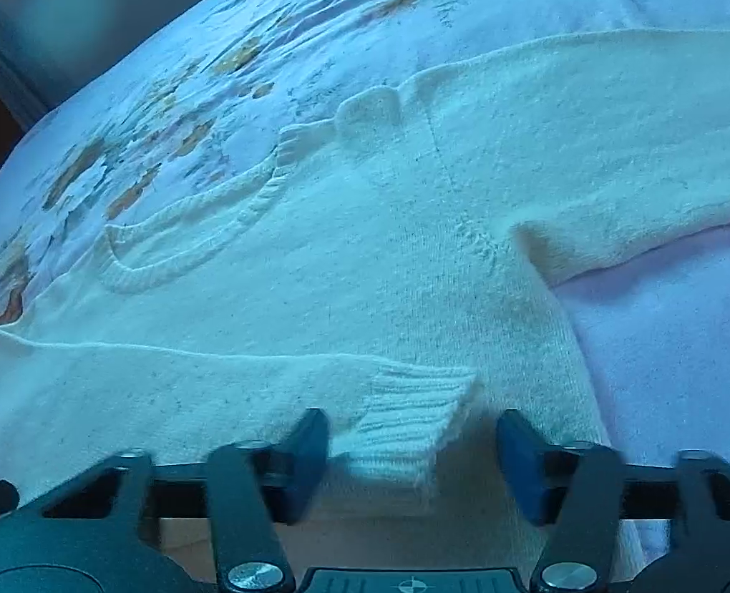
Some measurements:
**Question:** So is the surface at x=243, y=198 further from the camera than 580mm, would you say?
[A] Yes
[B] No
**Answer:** [B]

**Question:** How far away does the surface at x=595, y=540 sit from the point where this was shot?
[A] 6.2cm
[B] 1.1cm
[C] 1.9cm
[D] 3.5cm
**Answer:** [A]

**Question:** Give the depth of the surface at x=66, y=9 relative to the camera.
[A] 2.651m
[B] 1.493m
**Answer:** [B]

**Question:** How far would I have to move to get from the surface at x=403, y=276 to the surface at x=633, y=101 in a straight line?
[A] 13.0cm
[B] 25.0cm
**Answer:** [A]

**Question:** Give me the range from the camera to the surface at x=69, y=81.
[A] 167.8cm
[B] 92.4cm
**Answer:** [A]

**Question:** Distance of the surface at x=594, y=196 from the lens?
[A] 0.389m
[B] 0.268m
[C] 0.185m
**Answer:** [C]

